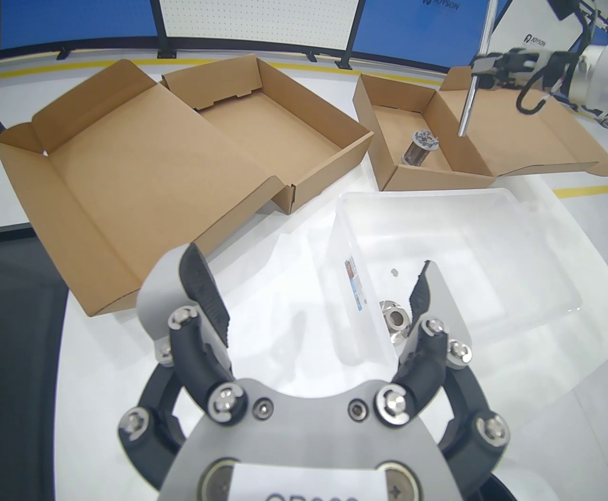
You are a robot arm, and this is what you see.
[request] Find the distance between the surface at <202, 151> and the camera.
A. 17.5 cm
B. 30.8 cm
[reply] B
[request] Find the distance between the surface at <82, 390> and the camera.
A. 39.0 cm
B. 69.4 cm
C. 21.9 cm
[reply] C
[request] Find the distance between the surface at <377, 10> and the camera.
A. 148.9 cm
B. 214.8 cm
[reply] A
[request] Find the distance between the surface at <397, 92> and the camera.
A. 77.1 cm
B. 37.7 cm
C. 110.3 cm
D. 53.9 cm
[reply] D
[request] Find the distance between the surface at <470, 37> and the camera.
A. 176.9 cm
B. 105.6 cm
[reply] A
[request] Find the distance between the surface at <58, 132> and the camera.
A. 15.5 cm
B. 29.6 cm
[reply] B
